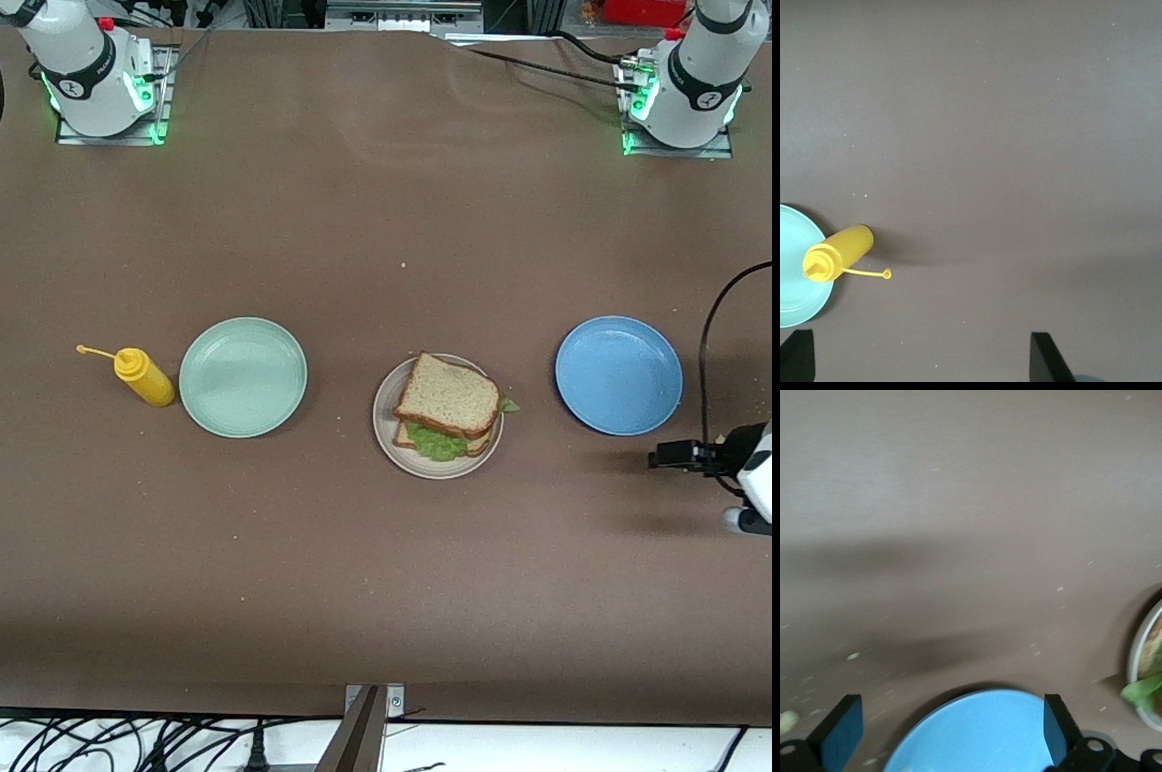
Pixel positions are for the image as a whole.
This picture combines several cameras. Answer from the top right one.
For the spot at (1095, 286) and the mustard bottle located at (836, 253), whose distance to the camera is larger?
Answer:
The spot at (1095, 286) is deeper.
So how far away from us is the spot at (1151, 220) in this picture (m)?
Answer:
The spot at (1151, 220) sits about 0.552 meters away.
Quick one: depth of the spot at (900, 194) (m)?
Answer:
I'd estimate 0.552 meters.
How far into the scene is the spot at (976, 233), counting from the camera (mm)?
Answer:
Looks like 556 millimeters.
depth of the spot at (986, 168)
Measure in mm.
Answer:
The spot at (986, 168) sits about 547 millimeters away.
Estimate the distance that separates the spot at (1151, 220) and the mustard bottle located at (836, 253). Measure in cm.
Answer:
Estimated: 44.2 centimeters.
